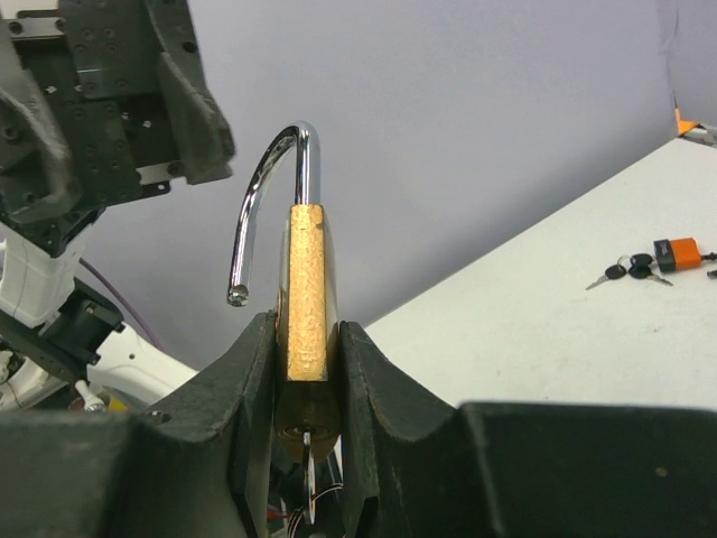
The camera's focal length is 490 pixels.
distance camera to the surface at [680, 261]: 61.9 cm
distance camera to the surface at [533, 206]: 86.9 cm
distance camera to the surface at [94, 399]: 94.1 cm
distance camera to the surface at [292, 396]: 10.8 cm
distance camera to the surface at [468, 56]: 71.7 cm
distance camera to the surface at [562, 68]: 76.4 cm
